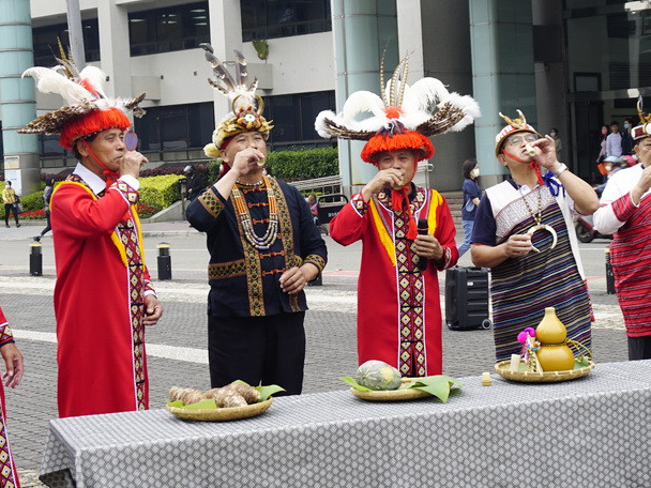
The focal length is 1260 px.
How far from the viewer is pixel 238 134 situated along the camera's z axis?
6.06 metres

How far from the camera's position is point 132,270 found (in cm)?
597

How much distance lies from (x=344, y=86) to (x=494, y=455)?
25076 millimetres

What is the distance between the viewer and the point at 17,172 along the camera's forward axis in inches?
1662

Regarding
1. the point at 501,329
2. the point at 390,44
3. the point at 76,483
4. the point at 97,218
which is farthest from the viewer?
the point at 390,44

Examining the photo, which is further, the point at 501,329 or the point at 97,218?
the point at 501,329

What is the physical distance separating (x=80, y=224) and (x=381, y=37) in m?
24.2

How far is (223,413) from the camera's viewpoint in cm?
438

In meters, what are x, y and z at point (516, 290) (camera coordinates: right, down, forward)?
(0.96, 0.23, 6.32)

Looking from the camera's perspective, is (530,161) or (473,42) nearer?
(530,161)

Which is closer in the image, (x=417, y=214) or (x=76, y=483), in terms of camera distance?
(x=76, y=483)

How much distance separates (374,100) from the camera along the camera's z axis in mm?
6746

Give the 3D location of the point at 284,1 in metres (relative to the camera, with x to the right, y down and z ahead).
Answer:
(-1.29, -7.60, 39.19)

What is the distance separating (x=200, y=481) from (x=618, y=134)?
26265 mm

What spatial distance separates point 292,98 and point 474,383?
34.8 meters

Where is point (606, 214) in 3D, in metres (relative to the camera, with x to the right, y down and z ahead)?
(1.46, -0.15, 6.50)

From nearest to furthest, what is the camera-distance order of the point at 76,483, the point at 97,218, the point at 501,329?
the point at 76,483 → the point at 97,218 → the point at 501,329

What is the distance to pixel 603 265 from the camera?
59.8 ft

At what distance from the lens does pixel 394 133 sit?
6.48m

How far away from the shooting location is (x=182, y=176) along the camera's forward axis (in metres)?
38.4

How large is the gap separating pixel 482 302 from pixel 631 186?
259 inches

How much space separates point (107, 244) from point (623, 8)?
93.1 feet

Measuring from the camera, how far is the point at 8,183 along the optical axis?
41164 mm
